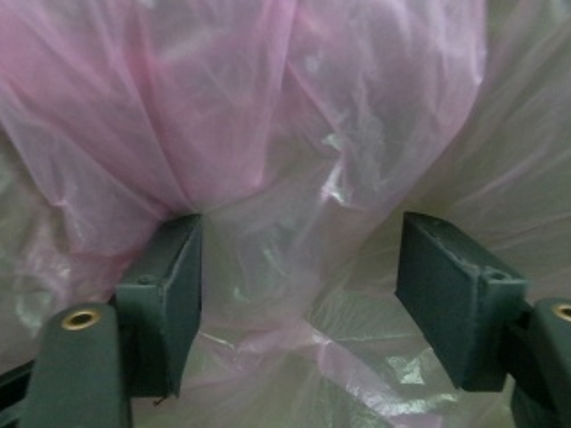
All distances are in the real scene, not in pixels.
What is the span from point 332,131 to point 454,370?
63 mm

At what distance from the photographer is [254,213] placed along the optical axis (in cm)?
11.8

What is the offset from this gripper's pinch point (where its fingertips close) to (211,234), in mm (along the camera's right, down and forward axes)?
(-28, 0, 10)

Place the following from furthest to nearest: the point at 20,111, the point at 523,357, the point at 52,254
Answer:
the point at 52,254 → the point at 20,111 → the point at 523,357

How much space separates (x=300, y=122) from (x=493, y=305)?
61mm

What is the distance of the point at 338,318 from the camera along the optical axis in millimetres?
151

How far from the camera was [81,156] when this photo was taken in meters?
0.100

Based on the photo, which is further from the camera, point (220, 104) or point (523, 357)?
point (220, 104)

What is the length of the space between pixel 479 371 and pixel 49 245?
0.381 feet

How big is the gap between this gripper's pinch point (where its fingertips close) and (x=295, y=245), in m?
0.008

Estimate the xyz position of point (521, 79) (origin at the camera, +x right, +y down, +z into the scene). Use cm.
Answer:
(6.0, -3.4, 9.9)

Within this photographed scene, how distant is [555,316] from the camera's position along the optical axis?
0.067 m

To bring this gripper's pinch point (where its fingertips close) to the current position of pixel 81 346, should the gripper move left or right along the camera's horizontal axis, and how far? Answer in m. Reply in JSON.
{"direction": "left", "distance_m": 0.037}

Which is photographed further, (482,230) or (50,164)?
(482,230)

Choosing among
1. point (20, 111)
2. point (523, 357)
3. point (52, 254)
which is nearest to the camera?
point (523, 357)

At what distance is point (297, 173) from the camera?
11.3cm

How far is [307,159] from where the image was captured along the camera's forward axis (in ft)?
0.362

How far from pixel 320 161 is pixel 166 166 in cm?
4.3

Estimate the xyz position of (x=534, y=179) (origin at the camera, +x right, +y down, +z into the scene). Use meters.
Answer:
(0.072, -0.010, 0.114)

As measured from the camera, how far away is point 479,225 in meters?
0.125

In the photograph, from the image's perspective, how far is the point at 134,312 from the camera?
0.233ft

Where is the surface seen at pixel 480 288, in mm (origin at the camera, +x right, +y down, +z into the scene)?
(37, 14, 75)

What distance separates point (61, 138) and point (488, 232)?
12.8 cm

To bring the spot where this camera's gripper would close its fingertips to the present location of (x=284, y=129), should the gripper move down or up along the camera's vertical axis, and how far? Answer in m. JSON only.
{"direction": "up", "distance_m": 0.029}

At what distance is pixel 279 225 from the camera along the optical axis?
11.8 cm

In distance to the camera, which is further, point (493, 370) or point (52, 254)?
point (52, 254)

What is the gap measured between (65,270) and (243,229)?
0.055 meters
